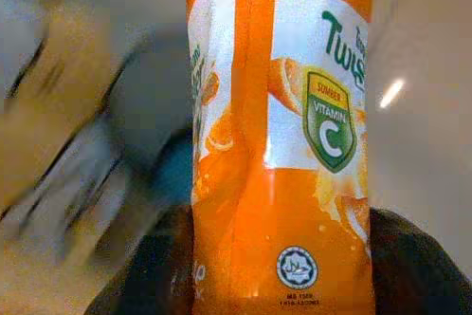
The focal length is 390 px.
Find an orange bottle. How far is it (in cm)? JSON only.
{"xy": [280, 165], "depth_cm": 8.1}
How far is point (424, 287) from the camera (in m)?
0.066
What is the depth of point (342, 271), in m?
0.078
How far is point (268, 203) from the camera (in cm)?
7.8
